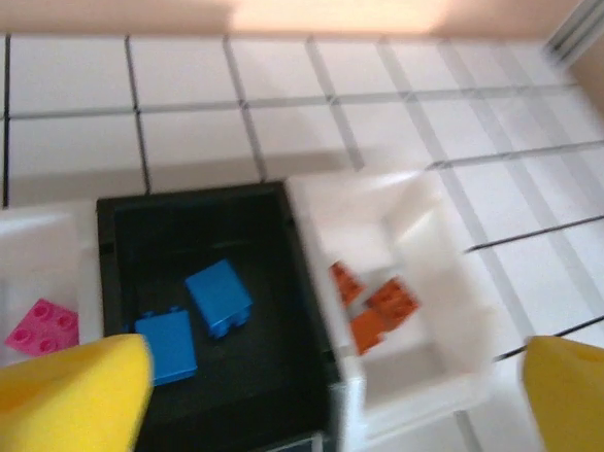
If the gripper were to line up with the black tray at (156,237), would it shift left or right?

Should be left.

